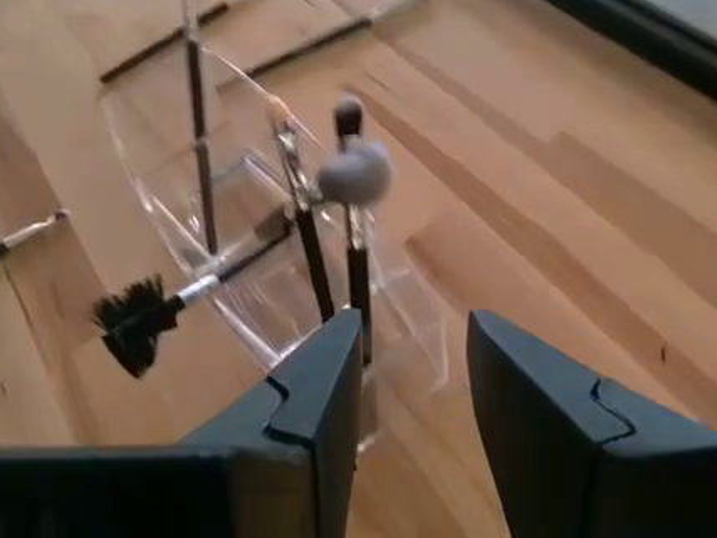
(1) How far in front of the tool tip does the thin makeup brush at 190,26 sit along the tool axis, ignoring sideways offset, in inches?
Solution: 12.9 in or so.
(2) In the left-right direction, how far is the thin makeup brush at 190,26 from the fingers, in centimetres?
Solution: Looks like 14.3 cm left.
